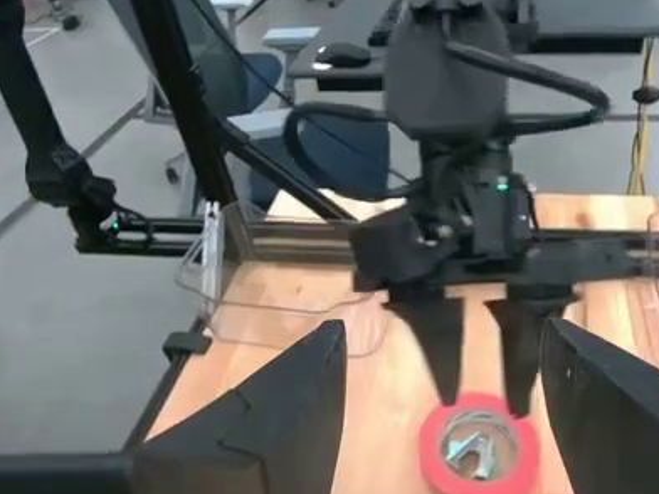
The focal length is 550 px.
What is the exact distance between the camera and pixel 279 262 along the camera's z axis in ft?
2.72

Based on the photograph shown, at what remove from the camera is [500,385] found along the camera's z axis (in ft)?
1.96

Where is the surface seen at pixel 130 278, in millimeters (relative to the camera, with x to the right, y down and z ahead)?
(-766, 122, 2233)

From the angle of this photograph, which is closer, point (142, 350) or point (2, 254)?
point (142, 350)

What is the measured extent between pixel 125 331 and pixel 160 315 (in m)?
0.13

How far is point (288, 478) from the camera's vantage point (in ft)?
0.21

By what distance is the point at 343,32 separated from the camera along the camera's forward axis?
1.34 metres

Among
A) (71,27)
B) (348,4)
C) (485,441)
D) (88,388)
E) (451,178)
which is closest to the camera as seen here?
(451,178)

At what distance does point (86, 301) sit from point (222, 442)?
229.5 centimetres

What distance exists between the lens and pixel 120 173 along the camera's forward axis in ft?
9.57

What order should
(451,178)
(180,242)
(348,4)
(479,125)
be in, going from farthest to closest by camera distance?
(348,4) → (180,242) → (451,178) → (479,125)

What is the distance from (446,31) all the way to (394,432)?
1.456ft

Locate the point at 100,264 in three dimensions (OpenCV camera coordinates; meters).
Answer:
(-0.920, 0.072, 2.337)

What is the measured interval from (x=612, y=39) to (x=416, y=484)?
35.12 inches

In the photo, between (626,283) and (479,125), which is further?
(626,283)

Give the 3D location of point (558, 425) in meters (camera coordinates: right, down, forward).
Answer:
(0.040, 0.031, 0.091)

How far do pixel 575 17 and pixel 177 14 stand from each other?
0.80m

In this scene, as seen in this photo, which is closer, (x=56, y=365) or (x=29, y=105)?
(x=29, y=105)

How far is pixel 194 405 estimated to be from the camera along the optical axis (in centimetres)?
65.8

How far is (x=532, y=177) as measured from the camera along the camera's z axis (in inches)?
93.13

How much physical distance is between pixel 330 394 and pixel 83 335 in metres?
2.14

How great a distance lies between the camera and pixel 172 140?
3.11 metres

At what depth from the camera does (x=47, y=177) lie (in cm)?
82.0
